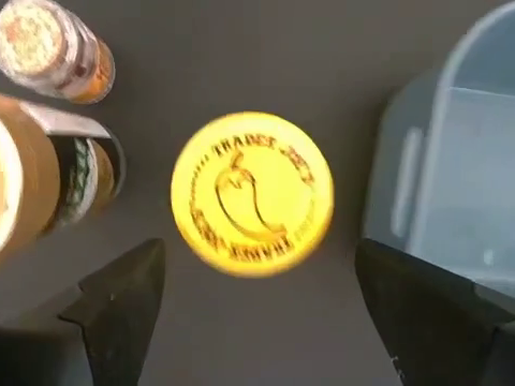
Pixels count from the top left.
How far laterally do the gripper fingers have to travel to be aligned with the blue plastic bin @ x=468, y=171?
From here, 137 millimeters to the right.
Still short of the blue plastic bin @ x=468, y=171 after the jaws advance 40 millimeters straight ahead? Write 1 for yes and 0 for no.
1
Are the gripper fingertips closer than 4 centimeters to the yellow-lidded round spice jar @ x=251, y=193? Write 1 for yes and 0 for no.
1
